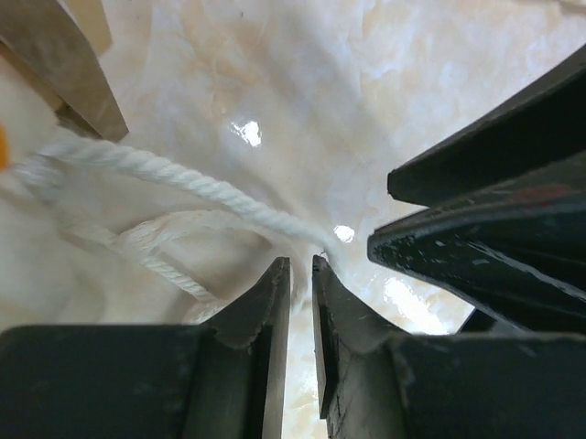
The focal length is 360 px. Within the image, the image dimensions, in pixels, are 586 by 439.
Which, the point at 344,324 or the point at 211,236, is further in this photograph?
the point at 211,236

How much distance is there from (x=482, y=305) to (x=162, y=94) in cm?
14.6

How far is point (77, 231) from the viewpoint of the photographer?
0.14 metres

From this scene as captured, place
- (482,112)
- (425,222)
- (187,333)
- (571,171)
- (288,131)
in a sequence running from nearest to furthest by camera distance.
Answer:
(187,333) → (571,171) → (425,222) → (288,131) → (482,112)

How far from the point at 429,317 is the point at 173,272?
15.3 cm

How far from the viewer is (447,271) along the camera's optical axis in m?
0.11

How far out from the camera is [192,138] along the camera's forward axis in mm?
158

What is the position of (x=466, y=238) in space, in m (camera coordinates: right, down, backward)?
(0.047, 0.005, -0.098)

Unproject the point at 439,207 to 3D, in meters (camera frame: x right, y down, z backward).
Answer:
(0.042, -0.004, -0.105)

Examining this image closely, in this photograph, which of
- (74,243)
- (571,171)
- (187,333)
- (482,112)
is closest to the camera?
(187,333)

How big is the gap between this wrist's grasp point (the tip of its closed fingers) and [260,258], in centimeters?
3.2

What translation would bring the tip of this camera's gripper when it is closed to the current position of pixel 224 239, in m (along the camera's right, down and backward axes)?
(-0.035, -0.010, -0.018)

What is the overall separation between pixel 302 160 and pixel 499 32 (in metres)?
0.15

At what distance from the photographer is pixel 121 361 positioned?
1.27 inches

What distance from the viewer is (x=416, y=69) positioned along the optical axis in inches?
7.77

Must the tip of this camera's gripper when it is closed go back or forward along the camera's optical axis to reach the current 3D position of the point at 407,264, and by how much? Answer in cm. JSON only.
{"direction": "back", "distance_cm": 3.1}

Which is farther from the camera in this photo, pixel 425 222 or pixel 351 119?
pixel 351 119

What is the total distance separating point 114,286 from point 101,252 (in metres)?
0.02

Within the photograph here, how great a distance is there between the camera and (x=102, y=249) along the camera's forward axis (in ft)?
0.48

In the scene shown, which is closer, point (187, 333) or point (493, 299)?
point (187, 333)

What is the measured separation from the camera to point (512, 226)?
3.47 inches

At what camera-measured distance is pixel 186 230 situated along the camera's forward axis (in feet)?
0.52

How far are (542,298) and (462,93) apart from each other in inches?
5.85

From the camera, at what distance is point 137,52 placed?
0.480 ft

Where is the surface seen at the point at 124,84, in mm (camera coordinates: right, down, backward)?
(-71, -56, -146)

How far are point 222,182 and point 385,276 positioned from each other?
105 millimetres

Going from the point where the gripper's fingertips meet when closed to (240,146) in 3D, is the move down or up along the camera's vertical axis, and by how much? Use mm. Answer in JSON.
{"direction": "up", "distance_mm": 53}
